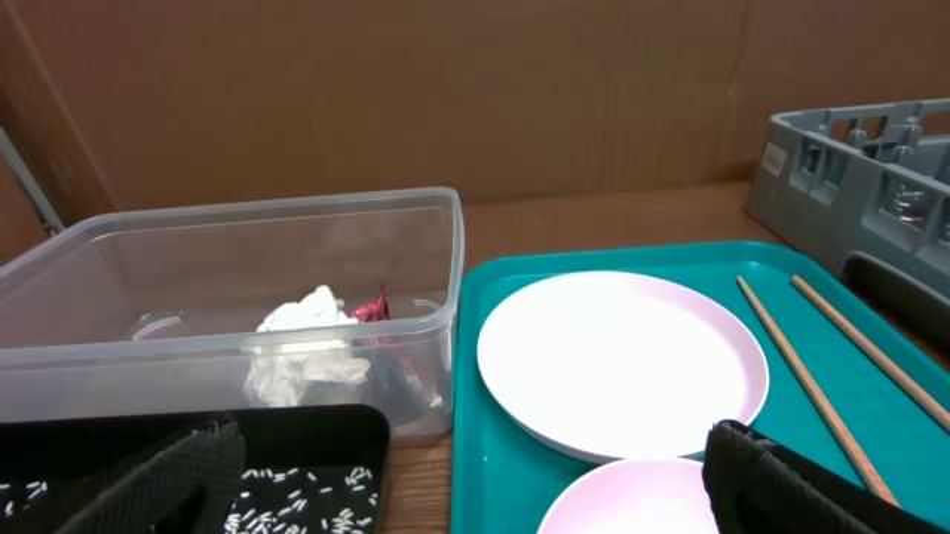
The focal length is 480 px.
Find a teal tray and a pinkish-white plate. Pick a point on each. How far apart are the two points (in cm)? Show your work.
Teal tray: pixel (512, 473), depth ≈ 27.4 cm
Pinkish-white plate: pixel (621, 362), depth ≈ 33.9 cm
Difference in the image plane ≈ 9.6 cm
Depth difference = 33.9 − 27.4 = 6.5 cm
Total distance = √(difference in the image plane² + depth difference²) = √(9.6² + 6.5²) = 11.6 cm
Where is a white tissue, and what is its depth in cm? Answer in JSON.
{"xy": [291, 364], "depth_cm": 25.2}
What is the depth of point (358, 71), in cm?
54.8
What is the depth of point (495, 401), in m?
0.322
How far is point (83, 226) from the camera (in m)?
0.389
